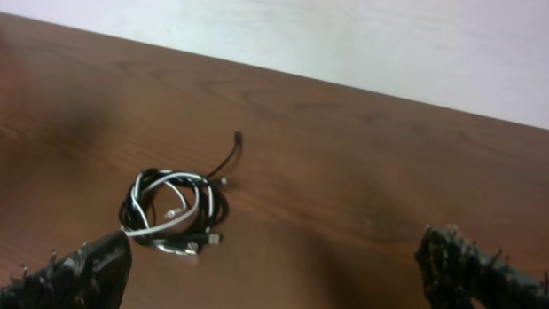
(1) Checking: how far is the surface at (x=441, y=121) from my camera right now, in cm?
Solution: Roughly 54.4 cm.
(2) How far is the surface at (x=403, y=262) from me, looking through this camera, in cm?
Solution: Approximately 36.3 cm.
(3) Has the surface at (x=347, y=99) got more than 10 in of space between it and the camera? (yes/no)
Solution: Yes.
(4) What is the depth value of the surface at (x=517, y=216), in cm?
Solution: Approximately 41.4 cm.
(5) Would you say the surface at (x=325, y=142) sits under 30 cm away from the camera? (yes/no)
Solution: No.
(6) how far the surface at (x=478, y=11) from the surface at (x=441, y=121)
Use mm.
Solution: It comes to 185 mm.
